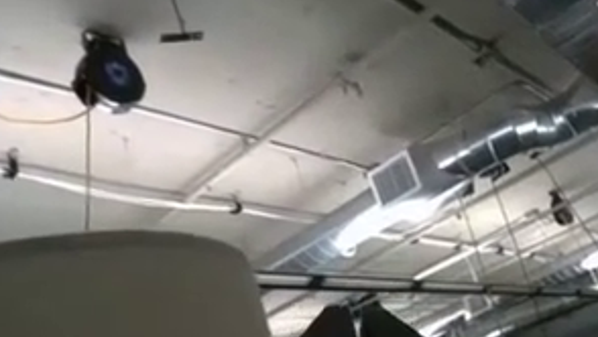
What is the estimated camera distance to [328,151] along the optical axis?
3.813 metres

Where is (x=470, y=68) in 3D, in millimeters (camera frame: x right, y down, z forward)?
(885, -512, 3448)

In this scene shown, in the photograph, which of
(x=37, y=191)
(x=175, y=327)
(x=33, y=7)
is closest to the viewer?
(x=175, y=327)

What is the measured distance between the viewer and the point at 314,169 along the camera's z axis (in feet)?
12.789

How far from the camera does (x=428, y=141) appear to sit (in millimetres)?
3817

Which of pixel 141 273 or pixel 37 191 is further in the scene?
pixel 37 191

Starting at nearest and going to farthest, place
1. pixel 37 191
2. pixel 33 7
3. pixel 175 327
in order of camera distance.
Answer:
pixel 175 327 < pixel 33 7 < pixel 37 191

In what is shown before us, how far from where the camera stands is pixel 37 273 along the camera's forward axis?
0.163m

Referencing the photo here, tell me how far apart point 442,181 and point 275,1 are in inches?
58.68

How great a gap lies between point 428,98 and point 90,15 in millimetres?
1801

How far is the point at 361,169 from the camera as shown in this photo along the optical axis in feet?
13.180

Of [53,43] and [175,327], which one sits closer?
[175,327]

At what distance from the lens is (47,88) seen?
292.2 cm

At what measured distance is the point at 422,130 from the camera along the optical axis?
151.10 inches

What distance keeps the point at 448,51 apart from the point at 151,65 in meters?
1.439

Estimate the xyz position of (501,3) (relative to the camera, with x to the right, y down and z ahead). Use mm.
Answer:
(933, -759, 3103)

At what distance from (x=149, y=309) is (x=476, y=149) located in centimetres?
357.7

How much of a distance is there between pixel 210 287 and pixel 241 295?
0.049 feet

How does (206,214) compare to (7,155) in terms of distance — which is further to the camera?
(206,214)

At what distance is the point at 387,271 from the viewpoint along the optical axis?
202.75 inches

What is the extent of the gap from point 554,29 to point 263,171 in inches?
67.73

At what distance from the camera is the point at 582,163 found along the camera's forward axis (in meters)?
4.606

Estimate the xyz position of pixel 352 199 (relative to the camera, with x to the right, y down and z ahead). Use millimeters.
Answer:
(338, 206, 4169)
